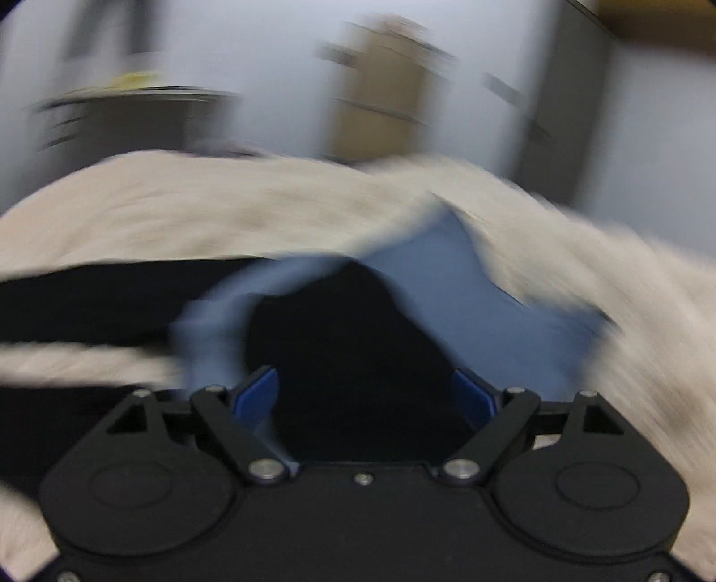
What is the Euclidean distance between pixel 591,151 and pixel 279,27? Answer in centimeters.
approx 201.2 cm

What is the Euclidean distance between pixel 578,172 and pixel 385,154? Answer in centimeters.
approx 142.6 cm

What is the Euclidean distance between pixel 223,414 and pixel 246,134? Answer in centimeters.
approx 173.1 cm

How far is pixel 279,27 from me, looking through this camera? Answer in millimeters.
Somewhere near 1179 mm.

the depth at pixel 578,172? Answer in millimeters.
Pixel 578,172 sits about 1737 mm away.

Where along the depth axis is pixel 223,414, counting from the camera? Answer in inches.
Looks like 3.1 in.

